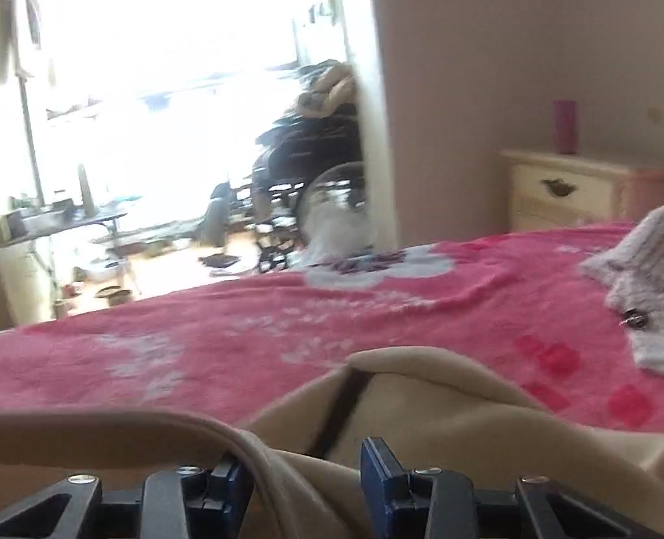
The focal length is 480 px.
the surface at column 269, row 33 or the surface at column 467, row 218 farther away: The surface at column 269, row 33.
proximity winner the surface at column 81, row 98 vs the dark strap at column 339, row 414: The dark strap at column 339, row 414.
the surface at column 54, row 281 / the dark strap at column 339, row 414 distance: 2.25 m.
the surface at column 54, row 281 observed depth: 2.02 m.
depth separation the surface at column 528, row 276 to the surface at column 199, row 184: 2.29 m.
